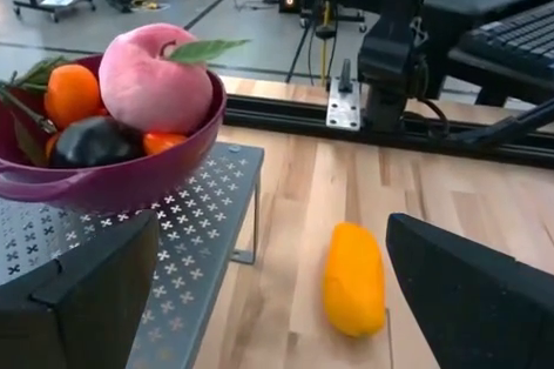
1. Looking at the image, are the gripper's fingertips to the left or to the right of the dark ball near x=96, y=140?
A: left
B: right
B
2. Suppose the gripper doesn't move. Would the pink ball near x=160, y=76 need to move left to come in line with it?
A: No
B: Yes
A
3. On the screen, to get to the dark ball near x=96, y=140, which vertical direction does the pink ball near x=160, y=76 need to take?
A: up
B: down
B
